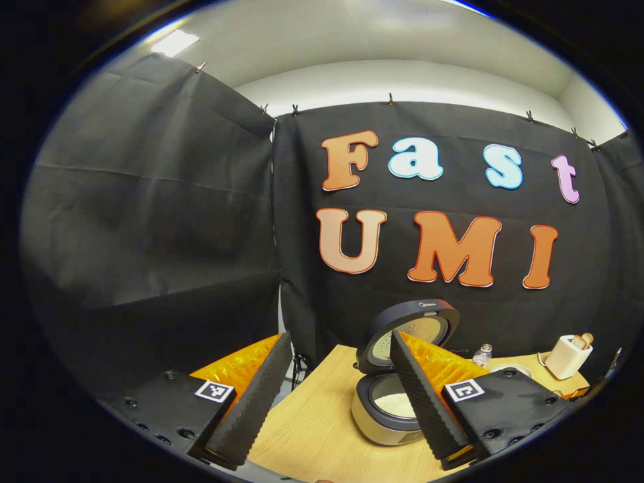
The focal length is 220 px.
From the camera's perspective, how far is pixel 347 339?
38.42 inches

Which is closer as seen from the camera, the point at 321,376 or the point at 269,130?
the point at 321,376

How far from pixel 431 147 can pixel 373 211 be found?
426 millimetres

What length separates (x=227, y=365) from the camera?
95mm

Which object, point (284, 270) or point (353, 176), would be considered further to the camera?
point (284, 270)

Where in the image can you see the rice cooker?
(392, 410)

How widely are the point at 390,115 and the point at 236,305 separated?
3.897 feet

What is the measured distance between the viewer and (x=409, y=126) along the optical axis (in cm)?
79.6

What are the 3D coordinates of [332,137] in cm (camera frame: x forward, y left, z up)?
(94.3, -4.3, 58.0)

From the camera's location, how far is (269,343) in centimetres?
12.9

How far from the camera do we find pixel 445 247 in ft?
2.400

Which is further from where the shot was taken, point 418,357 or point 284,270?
point 284,270

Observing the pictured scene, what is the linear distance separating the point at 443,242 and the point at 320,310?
0.708 meters

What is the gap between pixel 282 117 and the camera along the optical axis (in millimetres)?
1047

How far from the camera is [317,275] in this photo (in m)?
1.028

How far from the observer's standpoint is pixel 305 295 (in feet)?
3.470

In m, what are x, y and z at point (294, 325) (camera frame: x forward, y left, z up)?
(1.065, 0.152, -0.507)

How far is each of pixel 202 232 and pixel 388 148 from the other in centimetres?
84.5
